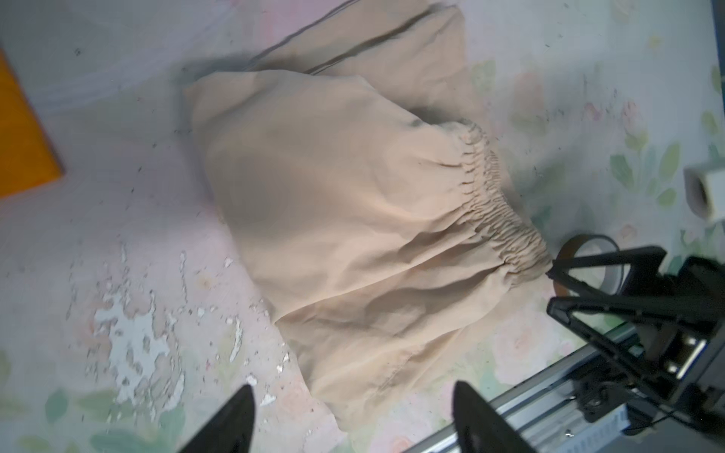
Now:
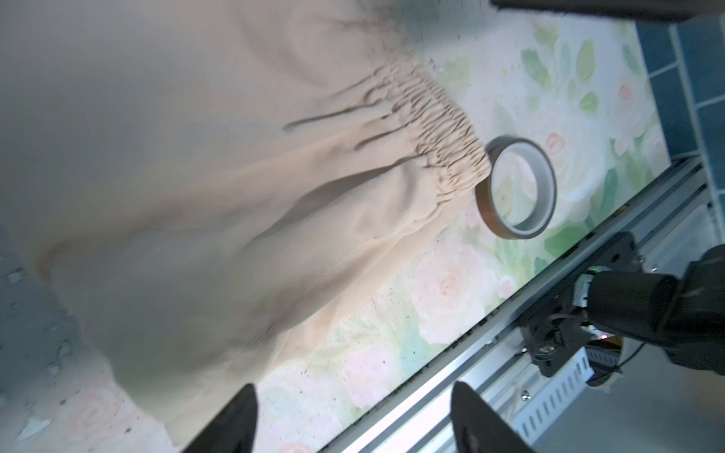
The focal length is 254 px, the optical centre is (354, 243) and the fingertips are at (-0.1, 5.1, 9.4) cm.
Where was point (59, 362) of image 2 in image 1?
[282, 364]
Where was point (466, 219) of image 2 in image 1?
[541, 293]
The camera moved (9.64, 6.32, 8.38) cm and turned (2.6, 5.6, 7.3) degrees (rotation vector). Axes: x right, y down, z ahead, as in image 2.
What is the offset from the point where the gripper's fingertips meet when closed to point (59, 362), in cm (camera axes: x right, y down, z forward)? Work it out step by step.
In image 1: (282, 364)
Lens distortion: small
With the camera's turn undone = (282, 364) rotated by (-2.6, -5.6, -7.3) degrees = (270, 393)
Parallax in x = 270 − 59 = 211 px
Pixels from centre = 270 − 354 = -84 px
Depth = (focal length × move right − pixels from centre × move ahead) ÷ parallax = (254 × 9.64 − (-84) × 8.38) ÷ 211 = (2448.56 − (-703.92)) ÷ 211 = 3152.48 ÷ 211 = 14.9 cm
Right of the camera ≈ -17.4 cm
Down from the camera ≈ 6.4 cm
Offset = (right, down, depth) − fingertips = (-17.4, 6.4, 14.9) − (-0.1, 5.1, 9.4) = (-17.3, 1.3, 5.5) cm
Between the fingers? no
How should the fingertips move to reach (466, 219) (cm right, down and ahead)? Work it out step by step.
In image 1: (541, 293)
Lens distortion: small, but non-square pixels can throw off triangulation
Estimated depth ≈ 24.7 cm
Right of the camera = (x − centre x) × depth ÷ focal length = (466 − 354) × 24.7 ÷ 254 = 10.9 cm
Down from the camera = (y − centre y) × depth ÷ focal length = (219 − 243) × 24.7 ÷ 254 = -2.3 cm
Offset = (right, down, depth) − fingertips = (10.9, -2.3, 24.7) − (-0.1, 5.1, 9.4) = (11.0, -7.4, 15.3) cm
Between the fingers? no
